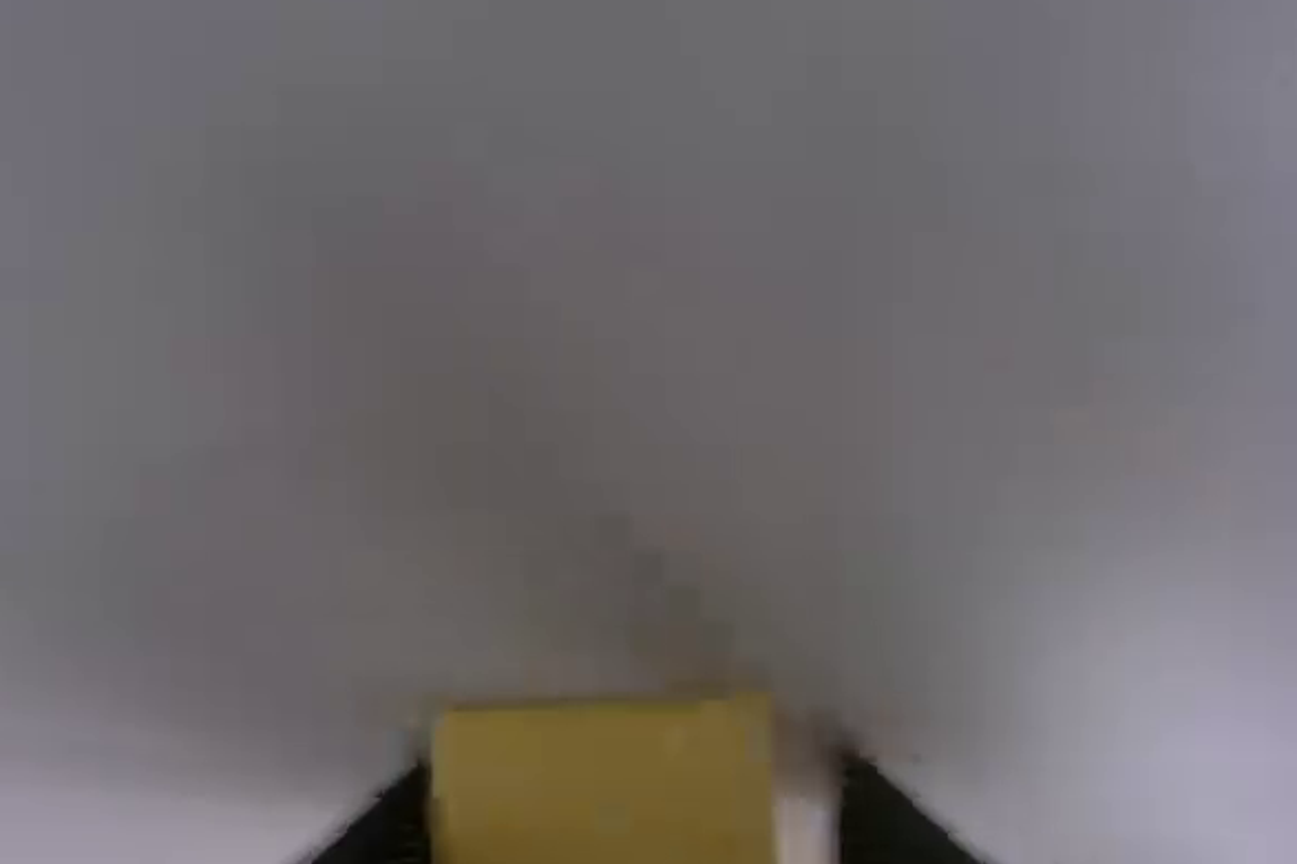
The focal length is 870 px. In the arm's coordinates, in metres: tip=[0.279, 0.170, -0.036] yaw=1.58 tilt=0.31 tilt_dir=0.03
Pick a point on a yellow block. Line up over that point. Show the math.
Yellow block: at (606, 825)
Spot straight below the gripper: (638, 807)
Offset right in the image ≈ -0.003 m
Offset up in the image ≈ 0.012 m (as if seen from straight overhead; perspective puts the point's pixel below the landing spot)
Image right, in the arm's axes = (cos(yaw), sin(yaw)) = (cos(1.58), sin(1.58)) = (-0.009, 1.000)
Image up, in the arm's axes = (-sin(yaw), cos(yaw)) = (-1.000, -0.009)
Move = offset right × image right + offset up × image up = -0.003 × (-0.009, 1.000) + 0.012 × (-1.000, -0.009) = (-0.012, -0.003) m
Goal = tip + move = (0.279, 0.170) + (-0.012, -0.003) = (0.267, 0.167) m
Length of the move = √((-0.012)² + (-0.003)²) = 0.012 m
Lined up before the move (within 0.02 m)? 0.012 < 0.02, so yes
